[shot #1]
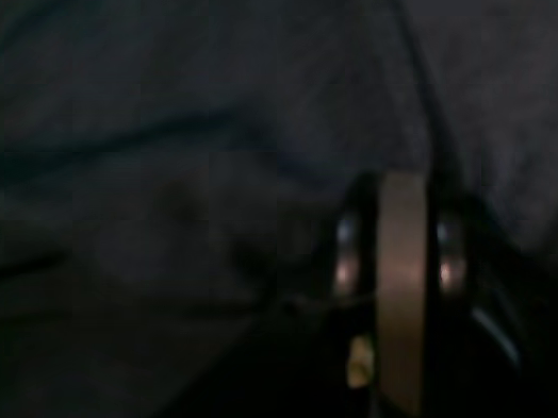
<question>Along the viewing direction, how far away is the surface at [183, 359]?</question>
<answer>15.5 centimeters</answer>
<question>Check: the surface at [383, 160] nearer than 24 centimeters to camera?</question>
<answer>Yes</answer>
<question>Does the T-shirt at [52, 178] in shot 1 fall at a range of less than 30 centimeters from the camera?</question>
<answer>Yes</answer>
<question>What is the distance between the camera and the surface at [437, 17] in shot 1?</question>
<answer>12.8 centimeters</answer>
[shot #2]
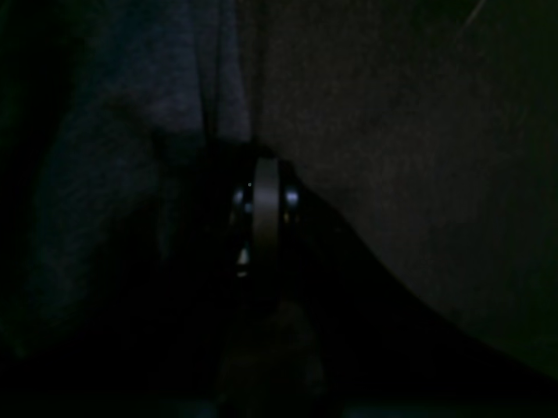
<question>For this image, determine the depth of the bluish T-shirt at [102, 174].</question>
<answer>10.1 centimeters</answer>
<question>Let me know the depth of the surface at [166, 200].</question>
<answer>10.6 centimeters</answer>
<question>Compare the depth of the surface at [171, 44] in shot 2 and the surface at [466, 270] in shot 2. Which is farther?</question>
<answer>The surface at [466, 270] in shot 2</answer>
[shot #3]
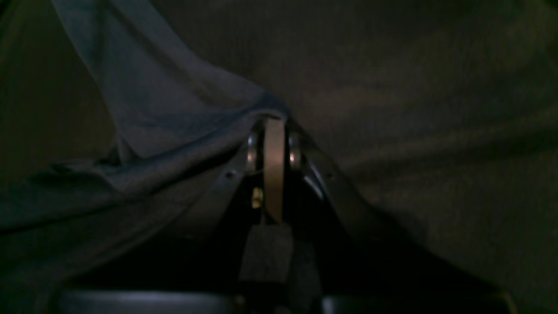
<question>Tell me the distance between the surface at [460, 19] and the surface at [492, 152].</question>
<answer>9.7 centimeters</answer>
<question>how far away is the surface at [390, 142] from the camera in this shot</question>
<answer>16.9 centimeters</answer>
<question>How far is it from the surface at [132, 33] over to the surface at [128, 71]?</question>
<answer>3.8 centimeters</answer>
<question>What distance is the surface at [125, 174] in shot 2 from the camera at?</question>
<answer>10.2 centimeters</answer>
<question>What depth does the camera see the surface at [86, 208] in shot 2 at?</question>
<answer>10.5 centimeters</answer>
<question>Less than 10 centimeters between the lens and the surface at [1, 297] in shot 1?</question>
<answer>No</answer>
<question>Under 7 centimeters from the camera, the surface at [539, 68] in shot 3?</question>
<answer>No</answer>
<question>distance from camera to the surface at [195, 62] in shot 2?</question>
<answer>9.2 centimeters</answer>
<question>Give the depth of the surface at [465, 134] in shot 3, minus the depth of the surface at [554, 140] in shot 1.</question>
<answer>4.1 centimeters</answer>
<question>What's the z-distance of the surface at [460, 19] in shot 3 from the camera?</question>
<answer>16.9 centimeters</answer>
